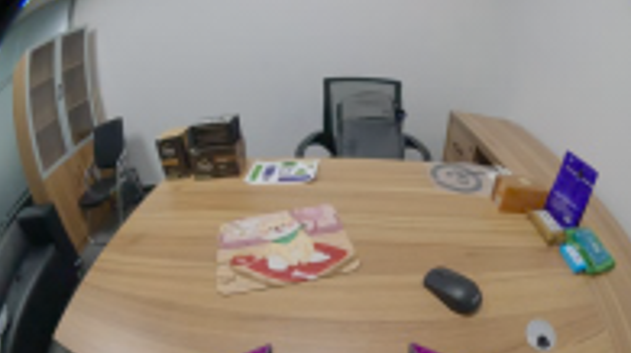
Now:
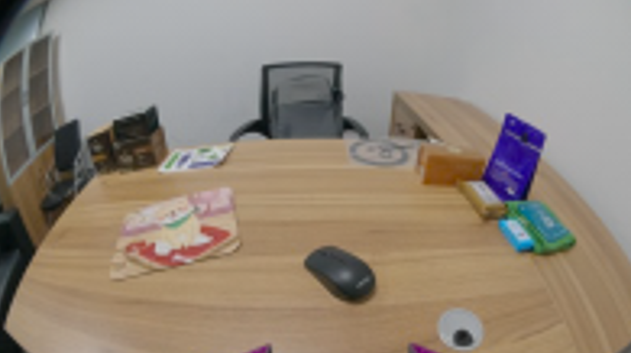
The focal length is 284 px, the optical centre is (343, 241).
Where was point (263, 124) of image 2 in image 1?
[326, 137]
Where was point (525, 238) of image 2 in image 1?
[580, 261]
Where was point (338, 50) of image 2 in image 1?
[388, 64]
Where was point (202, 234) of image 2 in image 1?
[317, 252]
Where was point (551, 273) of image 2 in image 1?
[598, 291]
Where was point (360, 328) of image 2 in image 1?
[474, 336]
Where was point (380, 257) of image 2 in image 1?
[478, 277]
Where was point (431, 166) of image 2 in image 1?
[508, 197]
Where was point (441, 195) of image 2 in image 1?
[514, 222]
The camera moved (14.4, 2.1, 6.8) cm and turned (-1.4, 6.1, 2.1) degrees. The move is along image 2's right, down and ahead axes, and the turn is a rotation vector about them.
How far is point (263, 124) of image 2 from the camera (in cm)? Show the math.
Same point in image 1: (326, 137)
Lens distortion: too large to triangulate
Depth by eye: about 133.1 cm
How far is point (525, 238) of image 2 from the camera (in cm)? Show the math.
Same point in image 1: (580, 261)
Lens distortion: too large to triangulate
Depth by eye: about 46.4 cm
